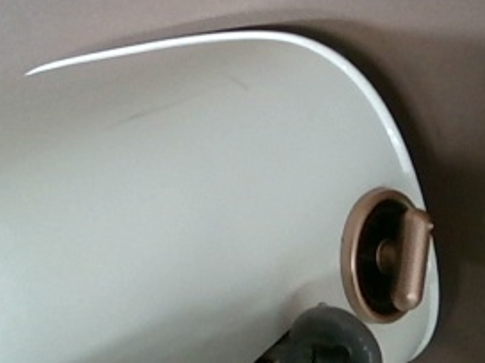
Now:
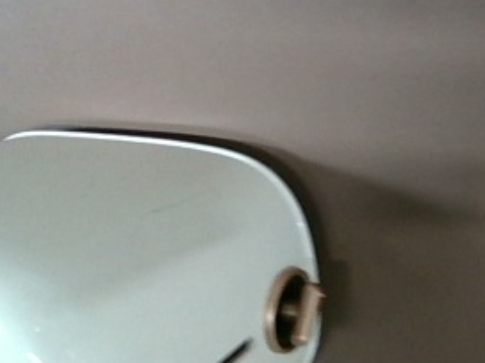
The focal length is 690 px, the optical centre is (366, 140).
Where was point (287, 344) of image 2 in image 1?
[388, 308]
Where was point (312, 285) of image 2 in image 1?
[418, 214]
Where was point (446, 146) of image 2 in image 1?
out of view
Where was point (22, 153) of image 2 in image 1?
[15, 87]
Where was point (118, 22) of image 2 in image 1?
out of view
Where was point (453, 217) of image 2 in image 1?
out of view
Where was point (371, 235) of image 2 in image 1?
out of view
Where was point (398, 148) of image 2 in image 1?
out of view
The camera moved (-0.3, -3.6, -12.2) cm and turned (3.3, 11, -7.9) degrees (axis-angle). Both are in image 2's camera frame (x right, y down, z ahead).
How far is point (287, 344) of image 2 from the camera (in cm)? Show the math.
Same point in image 1: (388, 308)
Lens distortion: small
With the camera's turn undone = (388, 308) rotated by (-3.3, -11, 7.9) degrees = (227, 346)
Disparity in x = 227 - 287 = -60 px
Pixels from centre = 227 - 366 = -139 px
Depth = (focal length × move right - pixels from centre × move ahead) / disparity = (690 × (-0.3) - (-139) × (-12.2)) / (-60) = (-207 - 1695.8) / (-60) = -1902.8 / (-60) = 31.7 cm
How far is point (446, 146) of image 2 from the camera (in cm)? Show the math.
Same point in image 1: out of view, so can't triangulate
Depth by eye ≈ 31.4 cm
